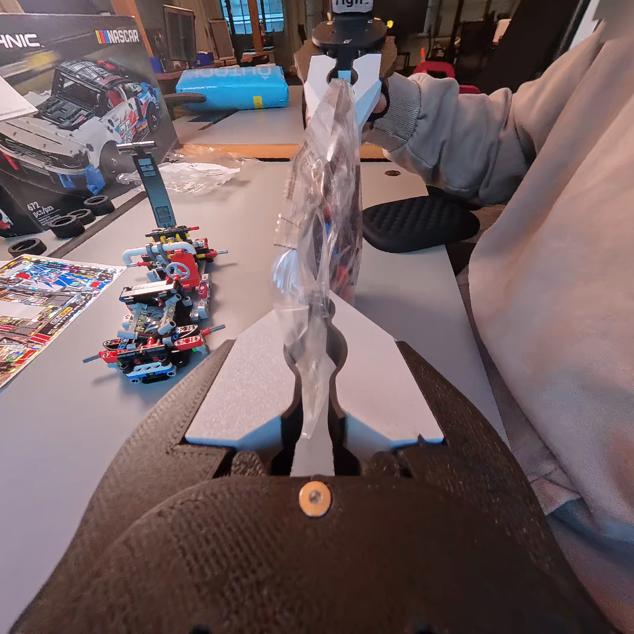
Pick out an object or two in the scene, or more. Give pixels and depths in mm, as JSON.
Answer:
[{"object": "partly built Lego car chassis", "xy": [161, 308], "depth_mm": 278}, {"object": "grey table", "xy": [68, 446], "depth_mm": 215}, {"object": "Lego box", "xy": [75, 113], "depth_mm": 474}, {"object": "shiny sticker sheet", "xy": [44, 308], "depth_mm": 328}]

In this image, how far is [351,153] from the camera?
5.06 inches

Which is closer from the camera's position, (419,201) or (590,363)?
(590,363)

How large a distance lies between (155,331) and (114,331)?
83 millimetres

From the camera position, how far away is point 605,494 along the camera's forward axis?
6.58 inches

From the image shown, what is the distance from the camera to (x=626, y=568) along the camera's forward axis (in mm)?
170

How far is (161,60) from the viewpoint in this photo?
241.6 cm

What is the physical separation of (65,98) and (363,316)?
68.3 centimetres

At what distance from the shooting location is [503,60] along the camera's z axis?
0.976m

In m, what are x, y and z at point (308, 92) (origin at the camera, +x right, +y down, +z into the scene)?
(-0.008, -0.199, 0.236)

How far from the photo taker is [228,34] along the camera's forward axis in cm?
295.9

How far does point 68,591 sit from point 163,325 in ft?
0.782

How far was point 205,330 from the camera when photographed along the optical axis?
27.2 cm

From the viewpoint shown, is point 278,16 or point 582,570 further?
point 278,16

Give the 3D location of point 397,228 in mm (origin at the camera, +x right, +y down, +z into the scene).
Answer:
(118, -130, 392)

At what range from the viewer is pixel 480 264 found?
326mm

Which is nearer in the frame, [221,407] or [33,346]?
[221,407]

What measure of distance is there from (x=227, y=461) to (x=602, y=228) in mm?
287
